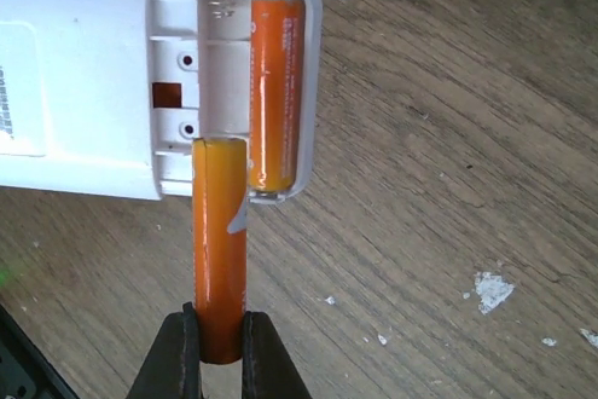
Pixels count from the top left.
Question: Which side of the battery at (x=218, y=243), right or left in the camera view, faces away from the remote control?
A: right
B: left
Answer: A

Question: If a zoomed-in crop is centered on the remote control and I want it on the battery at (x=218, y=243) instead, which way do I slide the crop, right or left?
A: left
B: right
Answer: B

